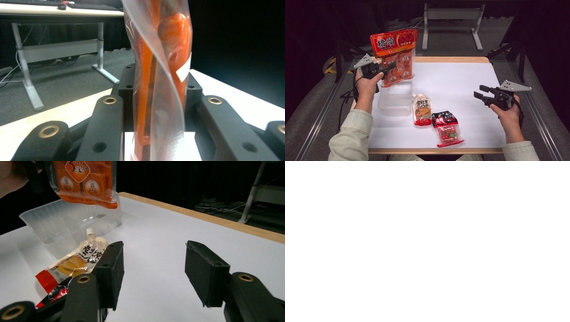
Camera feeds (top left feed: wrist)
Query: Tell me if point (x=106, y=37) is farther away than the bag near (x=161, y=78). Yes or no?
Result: Yes
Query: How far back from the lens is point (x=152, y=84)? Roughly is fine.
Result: Approximately 7 cm
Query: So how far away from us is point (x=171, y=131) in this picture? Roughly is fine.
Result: Approximately 8 cm
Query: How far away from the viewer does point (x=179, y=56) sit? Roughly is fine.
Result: Approximately 7 cm
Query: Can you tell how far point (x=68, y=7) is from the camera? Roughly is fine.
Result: Approximately 120 cm
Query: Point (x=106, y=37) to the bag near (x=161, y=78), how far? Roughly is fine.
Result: Approximately 245 cm
